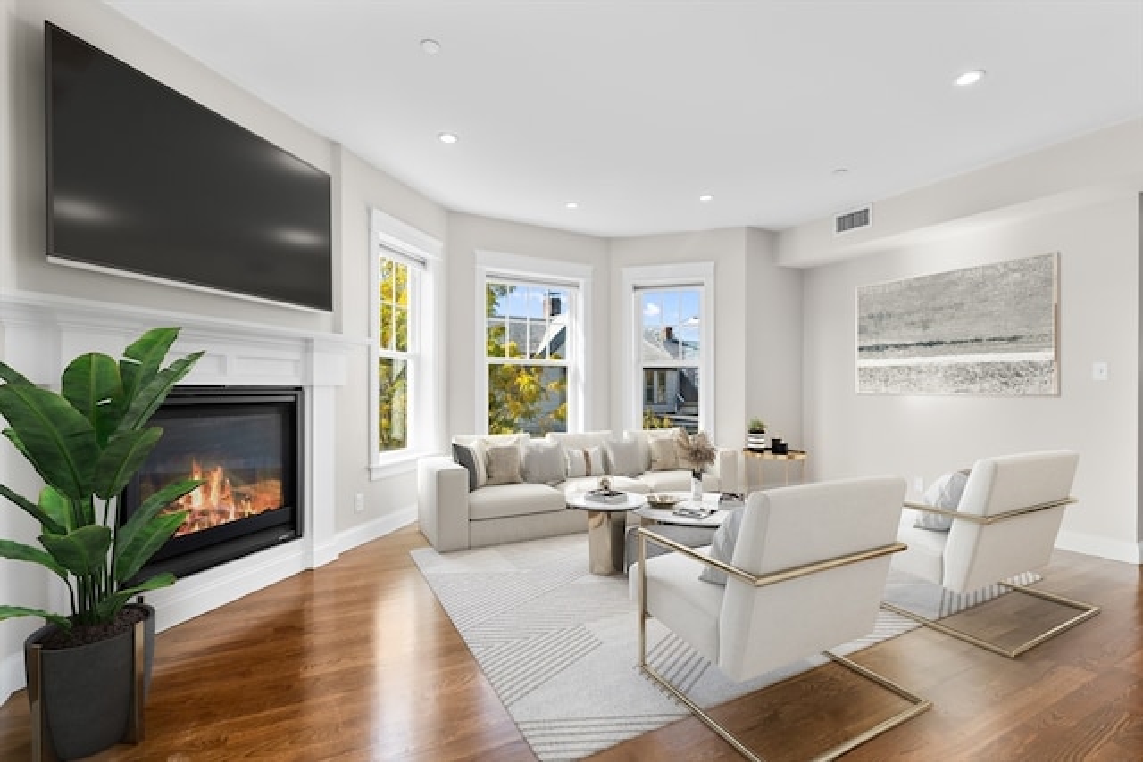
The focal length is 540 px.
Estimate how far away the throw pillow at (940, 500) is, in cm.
288.7
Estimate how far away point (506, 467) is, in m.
4.609
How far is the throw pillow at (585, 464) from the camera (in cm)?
502.7
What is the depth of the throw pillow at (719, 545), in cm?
198.7
